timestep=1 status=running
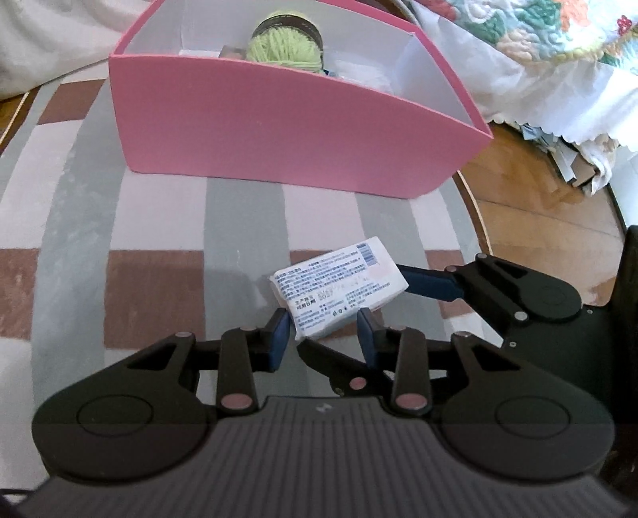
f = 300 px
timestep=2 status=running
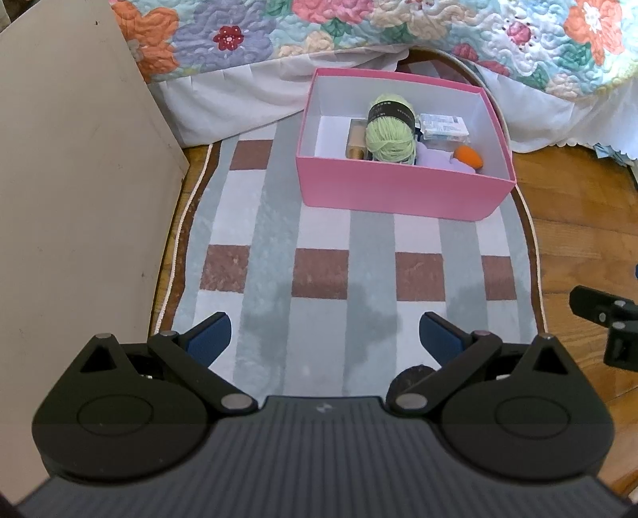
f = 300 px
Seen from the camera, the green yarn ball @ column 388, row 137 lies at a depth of 15.2 inches.
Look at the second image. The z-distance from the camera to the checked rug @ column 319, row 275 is 15.2 inches.
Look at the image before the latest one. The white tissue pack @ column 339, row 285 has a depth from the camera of 6.4 inches.
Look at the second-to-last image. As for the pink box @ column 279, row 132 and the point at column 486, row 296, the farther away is the pink box @ column 279, row 132.
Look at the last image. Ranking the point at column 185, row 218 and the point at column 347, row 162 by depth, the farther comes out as the point at column 185, row 218.
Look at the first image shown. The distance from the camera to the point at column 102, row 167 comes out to 7.4 inches.
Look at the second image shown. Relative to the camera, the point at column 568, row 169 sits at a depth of 18.3 inches.
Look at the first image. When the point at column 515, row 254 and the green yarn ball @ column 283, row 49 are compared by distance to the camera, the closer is the green yarn ball @ column 283, row 49.
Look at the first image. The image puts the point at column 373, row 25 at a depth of 11.0 inches.
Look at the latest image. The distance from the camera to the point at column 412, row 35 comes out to 14.7 inches.
